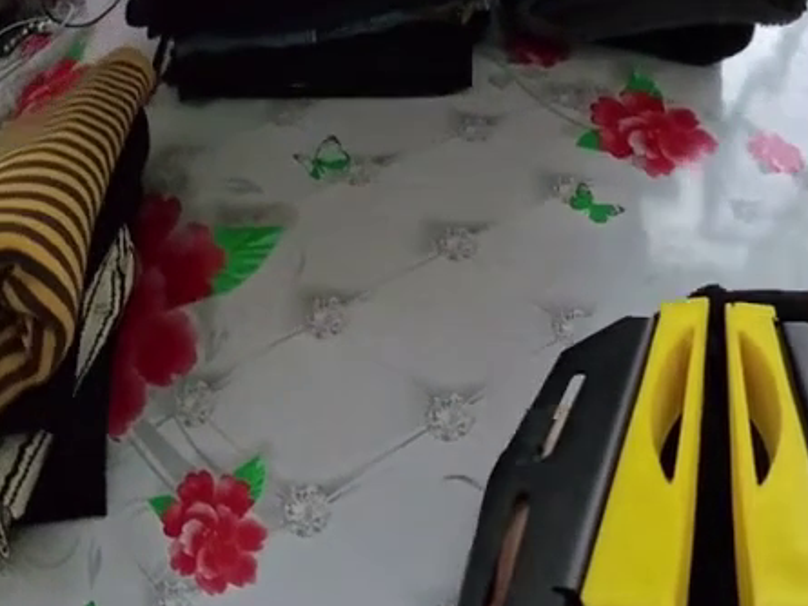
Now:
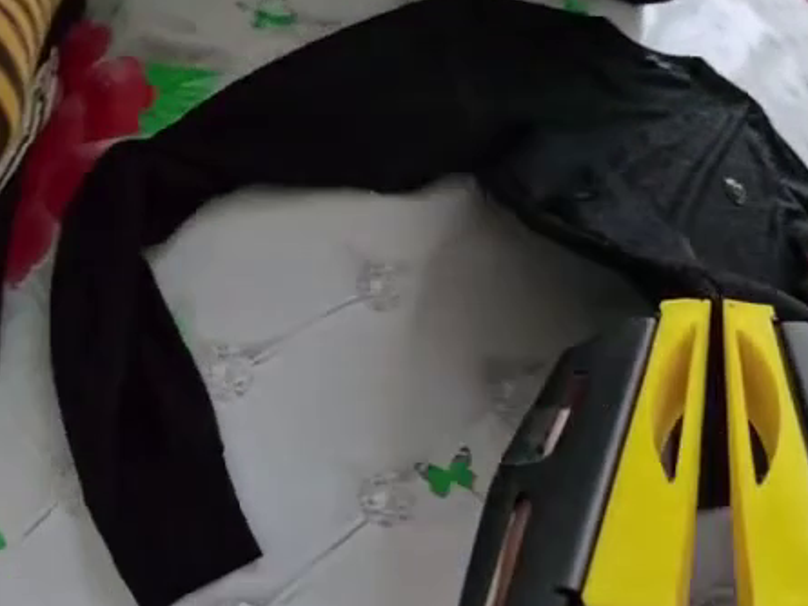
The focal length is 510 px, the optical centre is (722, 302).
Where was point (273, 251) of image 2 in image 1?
[350, 388]
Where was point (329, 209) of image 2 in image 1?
[401, 341]
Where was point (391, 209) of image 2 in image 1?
[462, 332]
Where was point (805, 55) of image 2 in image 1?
out of view
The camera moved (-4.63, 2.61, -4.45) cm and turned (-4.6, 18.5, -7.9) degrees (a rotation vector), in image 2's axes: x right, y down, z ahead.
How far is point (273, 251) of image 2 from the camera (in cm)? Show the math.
In image 1: (350, 388)
Lens distortion: too large to triangulate
Depth by eye ≈ 21.7 cm
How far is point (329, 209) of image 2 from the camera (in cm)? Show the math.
In image 1: (401, 341)
Lens distortion: too large to triangulate
Depth by eye ≈ 24.9 cm
